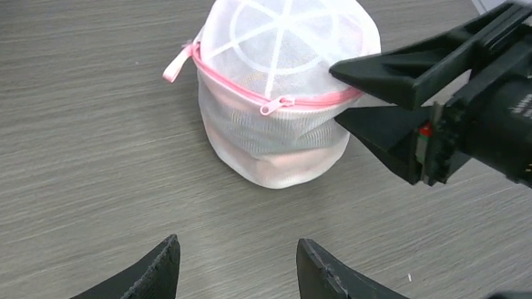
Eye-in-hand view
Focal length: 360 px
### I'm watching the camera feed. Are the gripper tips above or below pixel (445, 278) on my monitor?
Above.

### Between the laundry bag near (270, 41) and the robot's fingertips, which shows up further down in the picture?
The robot's fingertips.

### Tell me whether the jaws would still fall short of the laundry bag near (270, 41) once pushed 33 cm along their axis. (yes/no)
No.

